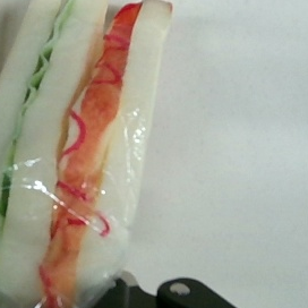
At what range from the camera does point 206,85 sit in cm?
20.6

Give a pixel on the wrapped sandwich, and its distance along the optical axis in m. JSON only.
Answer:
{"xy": [65, 165], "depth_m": 0.122}

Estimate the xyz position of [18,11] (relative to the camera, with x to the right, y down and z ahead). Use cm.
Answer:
(-5.7, -6.1, 17.7)

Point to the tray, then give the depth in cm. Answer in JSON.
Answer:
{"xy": [299, 61], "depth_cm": 21.1}

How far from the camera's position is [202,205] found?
9.03 inches

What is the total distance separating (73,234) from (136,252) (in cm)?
12.1

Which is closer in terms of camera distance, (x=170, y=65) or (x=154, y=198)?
(x=170, y=65)

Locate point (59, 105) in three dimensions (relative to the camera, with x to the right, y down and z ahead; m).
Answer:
(-0.029, -0.015, 0.131)

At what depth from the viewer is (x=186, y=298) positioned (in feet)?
0.389

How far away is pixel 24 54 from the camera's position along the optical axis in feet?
0.472

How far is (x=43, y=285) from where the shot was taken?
0.108m

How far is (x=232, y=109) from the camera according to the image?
213mm

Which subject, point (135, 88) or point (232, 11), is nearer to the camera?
point (135, 88)

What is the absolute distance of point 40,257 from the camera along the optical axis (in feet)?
0.362

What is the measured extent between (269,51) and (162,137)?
63mm

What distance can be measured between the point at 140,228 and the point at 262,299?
0.084 metres

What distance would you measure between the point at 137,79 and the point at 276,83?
0.095 m

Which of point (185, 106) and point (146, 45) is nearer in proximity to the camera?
point (146, 45)

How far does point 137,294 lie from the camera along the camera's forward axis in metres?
0.120
